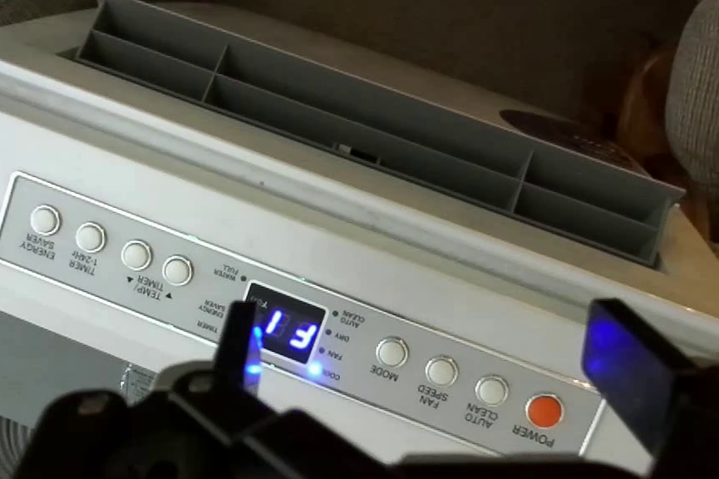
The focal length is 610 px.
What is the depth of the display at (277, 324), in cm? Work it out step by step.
Physical size ≈ 3.0 cm
Edges: (268, 351), (289, 296)
Size in the image = √((289 − 268)² + (351 − 296)²) = 59 px
Distance from the camera = focal length × physical size / size in the image = 610 × 3.0 / 59 = 31.0 cm
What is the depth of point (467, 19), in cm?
103.6
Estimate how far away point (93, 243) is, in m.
0.31
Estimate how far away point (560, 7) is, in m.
1.00
